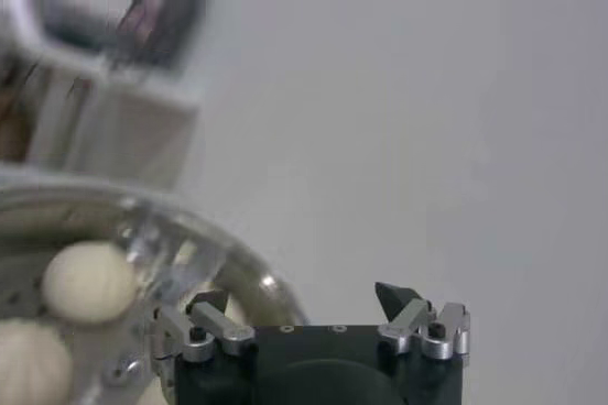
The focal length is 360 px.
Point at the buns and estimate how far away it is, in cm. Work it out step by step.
Position in the image: (88, 283)
Opposite edges: (90, 241), (90, 324)
Size in pixels = 324 − 241 = 83 px
Physical size ≈ 7.4 cm
Distance from the camera = focal length × physical size ÷ size in pixels = 360 × 7.4 ÷ 83 = 32.1 cm
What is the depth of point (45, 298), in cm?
30.4
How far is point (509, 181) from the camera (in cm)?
42.7
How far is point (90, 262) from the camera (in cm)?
31.3
